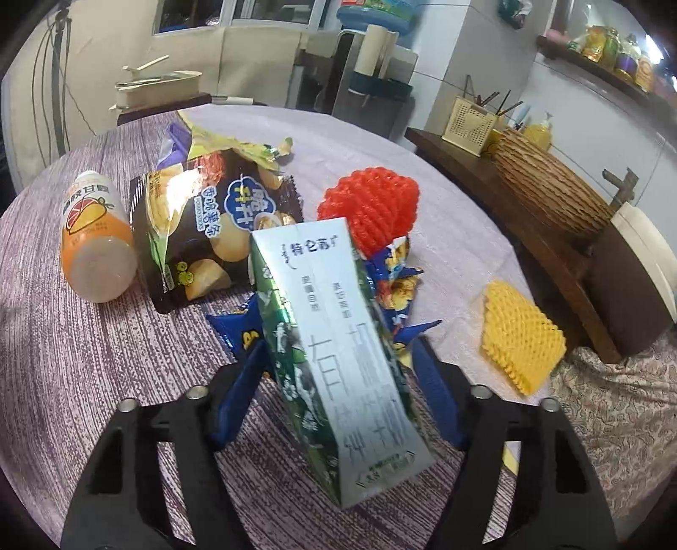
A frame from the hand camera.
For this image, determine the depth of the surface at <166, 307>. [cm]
13.9cm
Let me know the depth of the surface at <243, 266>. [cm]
15.6cm
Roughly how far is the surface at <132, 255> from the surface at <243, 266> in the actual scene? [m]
0.078m
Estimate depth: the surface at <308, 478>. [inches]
4.0in
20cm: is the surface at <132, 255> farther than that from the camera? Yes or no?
no
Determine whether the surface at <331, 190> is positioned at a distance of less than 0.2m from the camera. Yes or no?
yes
